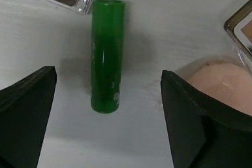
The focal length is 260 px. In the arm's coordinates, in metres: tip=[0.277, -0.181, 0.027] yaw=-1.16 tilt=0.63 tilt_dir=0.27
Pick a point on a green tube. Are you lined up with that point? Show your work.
Green tube: pixel (107, 55)
Going straight down, the gripper lands at: (106, 74)
Gap right in the picture ≈ 0.001 m
Gap up in the picture ≈ 0.012 m
Picture right, in the arm's axes = (cos(yaw), sin(yaw)) = (cos(-1.16), sin(-1.16)) = (0.399, -0.917)
Picture up, in the arm's axes = (-sin(yaw), cos(yaw)) = (0.917, 0.399)
Move = gap right * picture right + gap up * picture up = 0.001 * (0.399, -0.917) + 0.012 * (0.917, 0.399) = (0.011, 0.004) m
New position = tip + move = (0.277, -0.181) + (0.011, 0.004) = (0.288, -0.177) m
Length of the move = sqrt(0.011^2 + 0.004^2) = 0.012 m
Lined up (within 0.02 m)? 0.012 < 0.02, so yes
